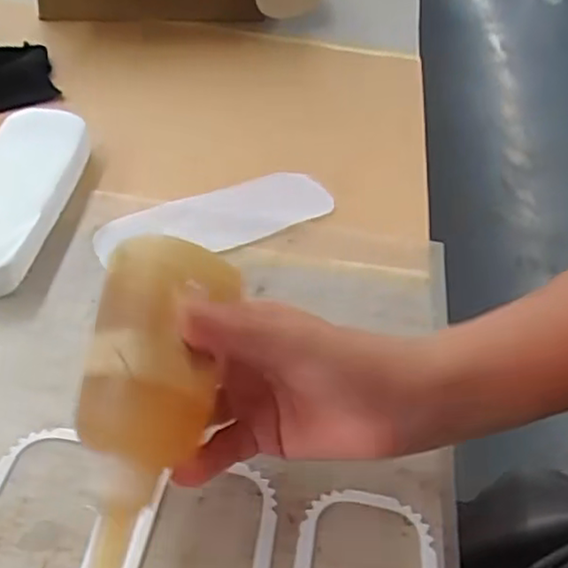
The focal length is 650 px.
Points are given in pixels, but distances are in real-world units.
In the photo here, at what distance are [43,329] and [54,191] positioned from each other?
123 millimetres

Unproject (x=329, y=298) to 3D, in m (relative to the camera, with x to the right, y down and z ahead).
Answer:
(0.030, 0.010, 0.455)

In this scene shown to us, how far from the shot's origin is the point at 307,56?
802mm

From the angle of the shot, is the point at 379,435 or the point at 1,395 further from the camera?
the point at 1,395

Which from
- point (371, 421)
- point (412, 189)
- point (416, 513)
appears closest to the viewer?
point (371, 421)

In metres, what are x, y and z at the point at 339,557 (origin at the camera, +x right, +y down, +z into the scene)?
(0.027, 0.135, 0.325)

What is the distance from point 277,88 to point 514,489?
1.850 feet

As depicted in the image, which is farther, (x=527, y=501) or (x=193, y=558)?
(x=527, y=501)

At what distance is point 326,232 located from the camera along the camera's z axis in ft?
1.645

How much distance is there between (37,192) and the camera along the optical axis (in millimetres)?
469

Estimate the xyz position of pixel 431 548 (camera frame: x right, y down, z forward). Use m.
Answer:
(0.073, 0.132, 0.334)

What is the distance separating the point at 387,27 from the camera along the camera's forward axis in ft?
2.901

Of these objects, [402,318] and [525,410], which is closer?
[525,410]

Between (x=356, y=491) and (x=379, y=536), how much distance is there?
25mm

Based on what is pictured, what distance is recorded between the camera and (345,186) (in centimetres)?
105.5

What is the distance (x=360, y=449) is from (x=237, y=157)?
0.696 metres

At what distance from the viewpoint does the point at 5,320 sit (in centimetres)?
40.4

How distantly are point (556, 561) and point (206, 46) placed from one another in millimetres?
610

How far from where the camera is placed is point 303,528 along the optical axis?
332 mm

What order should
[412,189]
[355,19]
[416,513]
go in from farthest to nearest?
1. [412,189]
2. [355,19]
3. [416,513]

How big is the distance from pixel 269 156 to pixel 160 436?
74.7 cm

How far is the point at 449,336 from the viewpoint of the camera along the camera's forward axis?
1.070 ft

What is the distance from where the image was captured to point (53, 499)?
324mm
